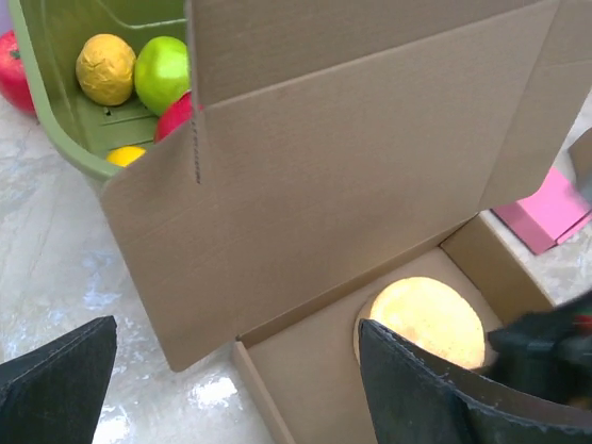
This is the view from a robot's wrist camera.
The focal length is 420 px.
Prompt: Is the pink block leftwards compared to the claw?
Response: no

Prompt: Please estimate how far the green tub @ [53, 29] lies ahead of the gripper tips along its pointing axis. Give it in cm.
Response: 30.8 cm

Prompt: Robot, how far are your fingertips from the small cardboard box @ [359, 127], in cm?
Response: 14.5 cm

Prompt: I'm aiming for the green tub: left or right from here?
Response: left

